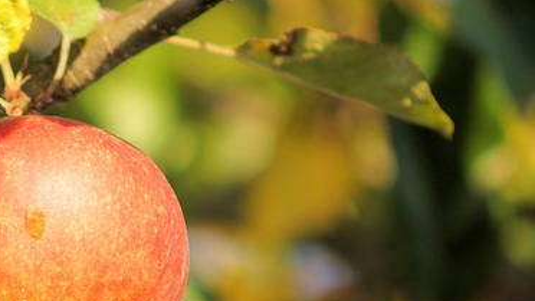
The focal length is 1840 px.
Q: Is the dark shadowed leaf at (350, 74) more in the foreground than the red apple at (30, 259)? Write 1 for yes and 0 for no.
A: 0
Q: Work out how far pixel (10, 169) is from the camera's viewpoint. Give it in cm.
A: About 37.5 cm.
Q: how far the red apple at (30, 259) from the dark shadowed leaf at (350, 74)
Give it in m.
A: About 0.110 m.
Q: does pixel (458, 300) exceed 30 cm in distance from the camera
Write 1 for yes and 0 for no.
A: 1
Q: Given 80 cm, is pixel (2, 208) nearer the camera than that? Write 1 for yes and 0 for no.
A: 1
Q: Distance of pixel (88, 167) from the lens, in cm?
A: About 38.0 cm.
